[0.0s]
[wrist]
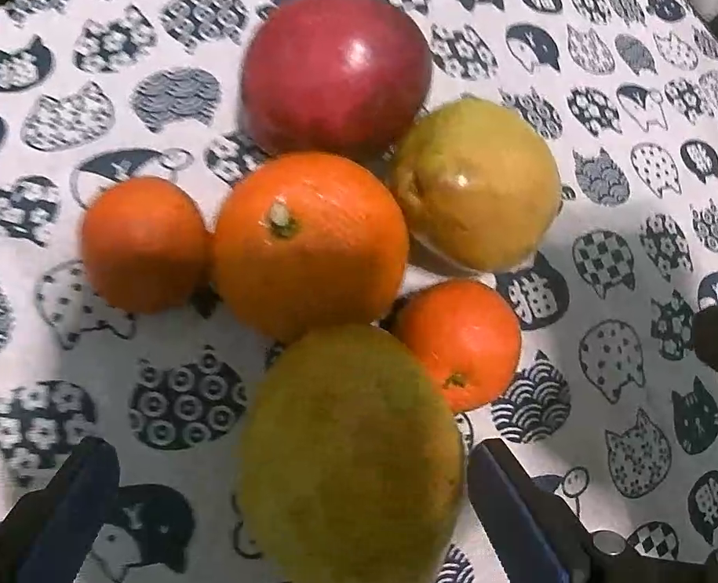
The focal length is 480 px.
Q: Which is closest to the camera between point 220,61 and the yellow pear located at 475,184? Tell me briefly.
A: Should be the yellow pear located at 475,184.
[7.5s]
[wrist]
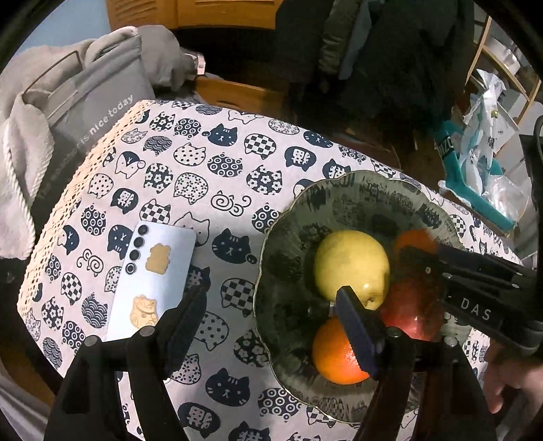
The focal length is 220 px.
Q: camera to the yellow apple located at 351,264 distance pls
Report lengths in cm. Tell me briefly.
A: 15.6 cm.
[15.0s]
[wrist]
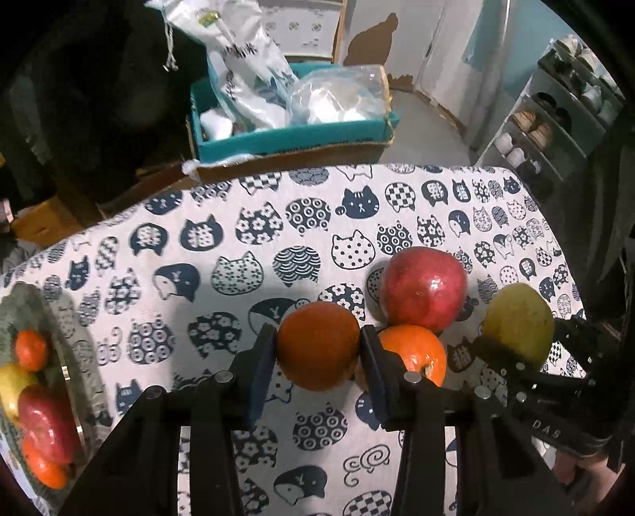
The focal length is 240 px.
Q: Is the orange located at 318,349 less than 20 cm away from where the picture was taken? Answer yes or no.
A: Yes.
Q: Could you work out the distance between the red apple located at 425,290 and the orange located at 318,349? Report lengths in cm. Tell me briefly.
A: Looks like 9.2 cm.
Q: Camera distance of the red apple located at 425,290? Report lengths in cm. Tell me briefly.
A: The depth is 15.2 cm.
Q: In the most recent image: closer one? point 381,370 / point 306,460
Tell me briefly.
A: Point 381,370 is the nearer one.
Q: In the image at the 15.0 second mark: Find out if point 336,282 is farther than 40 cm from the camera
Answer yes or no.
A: No.
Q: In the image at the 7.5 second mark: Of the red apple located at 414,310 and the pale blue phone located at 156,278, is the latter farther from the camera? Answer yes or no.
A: Yes.
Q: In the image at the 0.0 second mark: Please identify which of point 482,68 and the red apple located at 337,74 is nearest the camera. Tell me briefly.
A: The red apple located at 337,74 is nearer the lens.
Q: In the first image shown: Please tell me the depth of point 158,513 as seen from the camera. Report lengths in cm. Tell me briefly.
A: Somewhere near 14.0 cm.
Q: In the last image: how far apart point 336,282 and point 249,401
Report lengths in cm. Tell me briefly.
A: Roughly 14.8 cm in a straight line.
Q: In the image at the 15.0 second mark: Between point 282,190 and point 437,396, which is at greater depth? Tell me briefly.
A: Point 282,190 is deeper.
